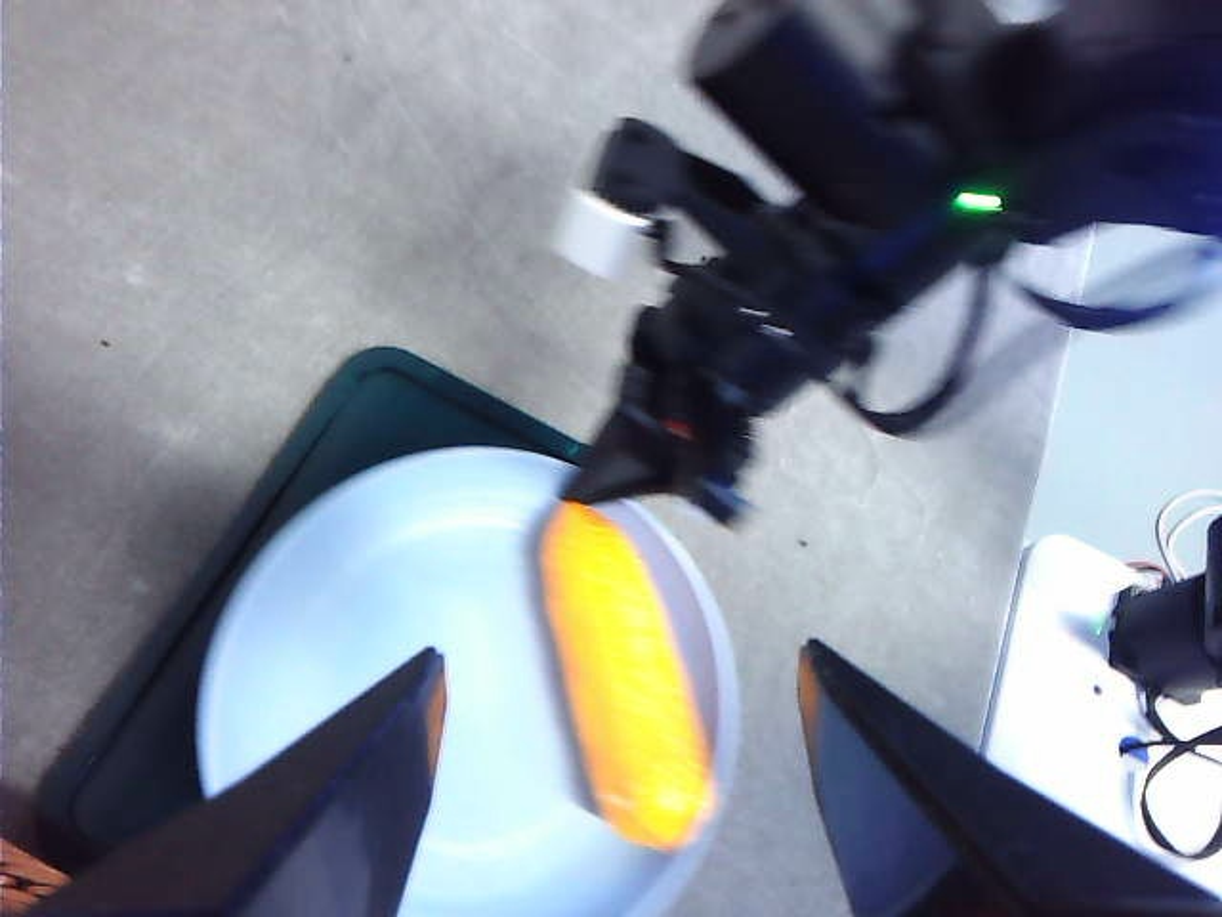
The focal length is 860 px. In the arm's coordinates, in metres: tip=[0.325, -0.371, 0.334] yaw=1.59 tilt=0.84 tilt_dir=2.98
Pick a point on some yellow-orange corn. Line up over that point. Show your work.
Yellow-orange corn: at (638, 725)
Going straight down, the gripper lands at: (505, 821)
Offset right in the image ≈ 0.050 m
Offset up in the image ≈ 0.033 m
Image right, in the arm's axes = (cos(yaw), sin(yaw)) = (cos(1.59), sin(1.59)) = (-0.019, 1.000)
Image up, in the arm's axes = (-sin(yaw), cos(yaw)) = (-1.000, -0.019)
Move = offset right × image right + offset up × image up = 0.050 × (-0.019, 1.000) + 0.033 × (-1.000, -0.019) = (-0.034, 0.049) m
Target = tip + move = (0.325, -0.371) + (-0.034, 0.049) = (0.291, -0.322) m
Distance to move = √((-0.034)² + 0.049²) = 0.060 m
Lined up already (within 0.02 m)? 0.060 ≥ 0.02, so no
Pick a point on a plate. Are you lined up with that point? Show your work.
Plate: at (409, 558)
Going straight down, the gripper lands at: (505, 821)
Offset right in the image ≈ -0.051 m
Offset up in the image ≈ 0.109 m
Image right, in the arm's axes = (cos(yaw), sin(yaw)) = (cos(1.59), sin(1.59)) = (-0.019, 1.000)
Image up, in the arm's axes = (-sin(yaw), cos(yaw)) = (-1.000, -0.019)
Move = offset right × image right + offset up × image up = -0.051 × (-0.019, 1.000) + 0.109 × (-1.000, -0.019) = (-0.108, -0.053) m
Target = tip + move = (0.325, -0.371) + (-0.108, -0.053) = (0.217, -0.424) m
Distance to move = √((-0.108)² + (-0.053)²) = 0.120 m
Lined up (within 0.02 m)? 0.120 ≥ 0.02, so no
